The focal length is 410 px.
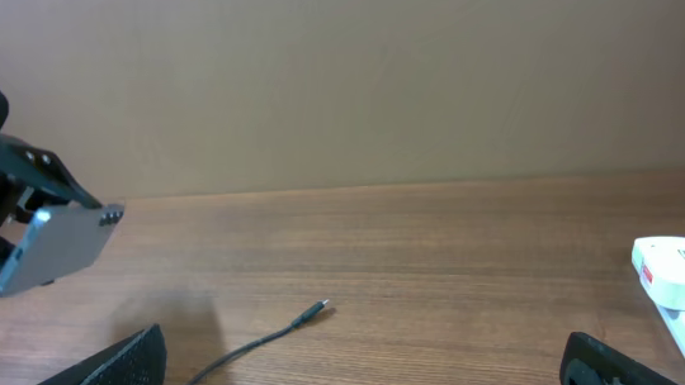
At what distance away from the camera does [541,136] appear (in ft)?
1.808

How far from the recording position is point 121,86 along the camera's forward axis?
69.6 centimetres

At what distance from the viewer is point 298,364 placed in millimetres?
339

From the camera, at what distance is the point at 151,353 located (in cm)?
9.1

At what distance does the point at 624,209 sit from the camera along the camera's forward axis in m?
0.456

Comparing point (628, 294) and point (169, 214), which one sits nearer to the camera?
point (628, 294)

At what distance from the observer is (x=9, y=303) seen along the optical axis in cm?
52.1

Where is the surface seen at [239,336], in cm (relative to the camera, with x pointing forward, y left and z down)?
(38.4, 9.5, 13.4)

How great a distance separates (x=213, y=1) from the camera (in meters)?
0.592

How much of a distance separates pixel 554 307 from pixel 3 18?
2.941 ft

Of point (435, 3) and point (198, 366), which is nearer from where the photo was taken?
point (198, 366)

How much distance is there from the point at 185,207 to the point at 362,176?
1.009 ft

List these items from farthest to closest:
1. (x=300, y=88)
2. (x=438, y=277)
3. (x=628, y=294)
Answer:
(x=300, y=88)
(x=438, y=277)
(x=628, y=294)

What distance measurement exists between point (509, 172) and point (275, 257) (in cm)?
35.0

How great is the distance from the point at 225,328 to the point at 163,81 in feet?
1.461

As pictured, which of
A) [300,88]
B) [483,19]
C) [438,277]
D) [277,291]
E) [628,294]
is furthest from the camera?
[300,88]

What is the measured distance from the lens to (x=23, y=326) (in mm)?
470

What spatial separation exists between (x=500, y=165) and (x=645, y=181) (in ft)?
0.591

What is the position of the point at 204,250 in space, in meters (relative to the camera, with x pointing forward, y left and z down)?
(0.554, 0.182, 0.077)

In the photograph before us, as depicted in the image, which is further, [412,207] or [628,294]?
[412,207]

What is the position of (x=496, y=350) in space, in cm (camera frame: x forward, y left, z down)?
(31.2, -12.1, 12.3)

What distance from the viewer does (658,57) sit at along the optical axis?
0.475 meters

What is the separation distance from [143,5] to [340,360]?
0.581 meters
